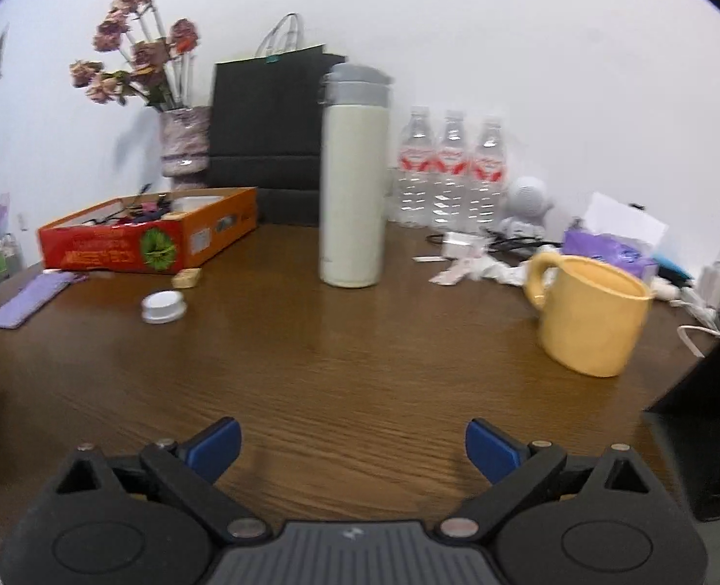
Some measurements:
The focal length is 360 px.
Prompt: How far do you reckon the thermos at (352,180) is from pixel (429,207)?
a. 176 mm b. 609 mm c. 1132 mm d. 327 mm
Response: d.

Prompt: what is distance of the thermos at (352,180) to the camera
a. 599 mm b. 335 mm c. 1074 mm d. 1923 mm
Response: b.

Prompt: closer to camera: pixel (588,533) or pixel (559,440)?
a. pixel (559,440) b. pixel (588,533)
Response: b.

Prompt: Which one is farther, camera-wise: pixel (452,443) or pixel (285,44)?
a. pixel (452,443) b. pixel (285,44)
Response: b.

